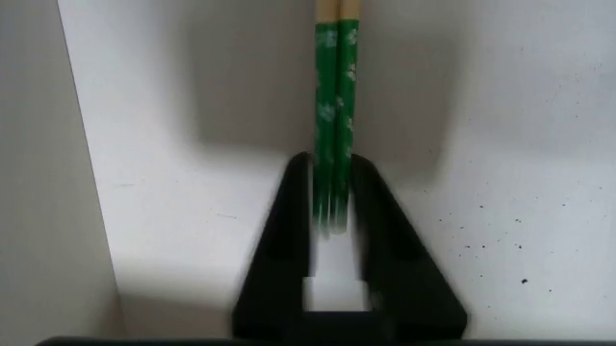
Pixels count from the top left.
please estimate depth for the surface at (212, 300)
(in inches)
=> 6.9 in
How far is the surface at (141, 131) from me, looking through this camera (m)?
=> 0.132 m
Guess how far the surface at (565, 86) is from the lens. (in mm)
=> 113 mm
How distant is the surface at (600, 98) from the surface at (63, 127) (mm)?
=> 202 mm
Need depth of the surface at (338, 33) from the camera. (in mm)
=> 104 mm
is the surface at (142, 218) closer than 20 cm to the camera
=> yes
